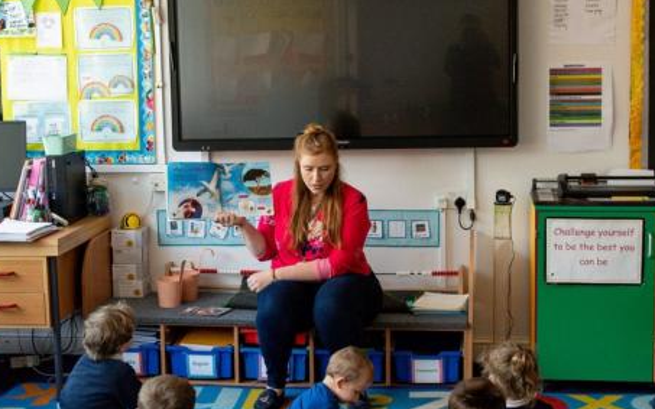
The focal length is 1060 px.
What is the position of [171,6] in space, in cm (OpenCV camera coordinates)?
(-74, -94, 498)

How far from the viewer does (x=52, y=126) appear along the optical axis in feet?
17.1

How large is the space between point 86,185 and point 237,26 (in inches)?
42.3

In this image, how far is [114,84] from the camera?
5146 mm

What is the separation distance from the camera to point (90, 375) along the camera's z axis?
3.87 metres

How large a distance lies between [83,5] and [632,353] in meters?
3.02

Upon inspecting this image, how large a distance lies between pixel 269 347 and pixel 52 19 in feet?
6.49

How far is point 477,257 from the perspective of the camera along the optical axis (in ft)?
16.6

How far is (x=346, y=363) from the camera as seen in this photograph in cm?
350

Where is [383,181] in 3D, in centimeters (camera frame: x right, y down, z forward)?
(27, -11, 507)

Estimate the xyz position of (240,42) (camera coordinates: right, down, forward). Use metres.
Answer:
(-0.41, -0.76, 4.98)

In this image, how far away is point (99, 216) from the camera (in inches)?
202

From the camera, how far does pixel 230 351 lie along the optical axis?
189 inches

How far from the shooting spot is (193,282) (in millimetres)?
5083

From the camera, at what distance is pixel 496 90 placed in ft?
15.9

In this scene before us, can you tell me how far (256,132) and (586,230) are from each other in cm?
159

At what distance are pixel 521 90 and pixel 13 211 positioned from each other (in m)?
2.41

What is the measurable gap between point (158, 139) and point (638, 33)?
7.59 feet
